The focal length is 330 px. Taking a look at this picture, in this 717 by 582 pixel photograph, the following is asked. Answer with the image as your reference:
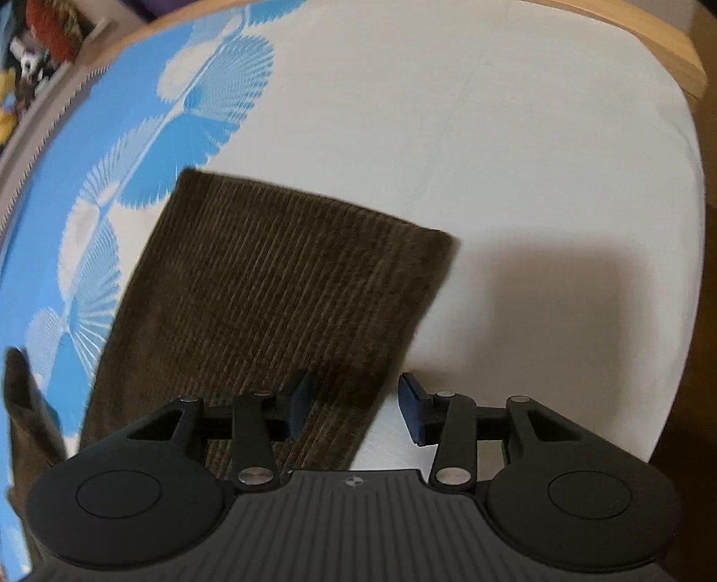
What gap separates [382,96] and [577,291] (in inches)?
6.46

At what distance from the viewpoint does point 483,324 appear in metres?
0.145

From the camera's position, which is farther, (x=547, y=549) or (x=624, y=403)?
(x=624, y=403)

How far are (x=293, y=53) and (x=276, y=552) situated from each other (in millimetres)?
316

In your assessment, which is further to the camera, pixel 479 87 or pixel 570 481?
pixel 479 87

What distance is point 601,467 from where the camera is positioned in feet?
0.162

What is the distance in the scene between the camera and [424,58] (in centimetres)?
18.5

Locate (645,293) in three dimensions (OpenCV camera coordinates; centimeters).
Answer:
(14.6, -0.3, 12.3)

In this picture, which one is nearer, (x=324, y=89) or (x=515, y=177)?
(x=515, y=177)

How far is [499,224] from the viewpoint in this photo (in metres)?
0.148

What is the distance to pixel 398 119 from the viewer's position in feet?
0.583

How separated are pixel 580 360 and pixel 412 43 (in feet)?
0.783

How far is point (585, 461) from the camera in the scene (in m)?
0.053

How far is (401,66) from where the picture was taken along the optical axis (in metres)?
0.189

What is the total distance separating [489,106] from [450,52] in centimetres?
6.4

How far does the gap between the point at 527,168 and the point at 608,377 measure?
113 millimetres

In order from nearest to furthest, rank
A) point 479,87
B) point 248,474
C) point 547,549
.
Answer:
point 547,549 < point 248,474 < point 479,87

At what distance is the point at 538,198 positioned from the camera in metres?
0.144

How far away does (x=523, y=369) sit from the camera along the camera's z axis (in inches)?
5.39

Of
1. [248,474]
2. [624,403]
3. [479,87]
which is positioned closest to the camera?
[248,474]

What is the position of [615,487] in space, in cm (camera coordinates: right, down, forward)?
(5.0, 3.7, 4.2)

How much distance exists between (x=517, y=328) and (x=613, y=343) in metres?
0.053

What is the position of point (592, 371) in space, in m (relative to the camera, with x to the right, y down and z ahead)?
(0.111, 0.035, 0.127)
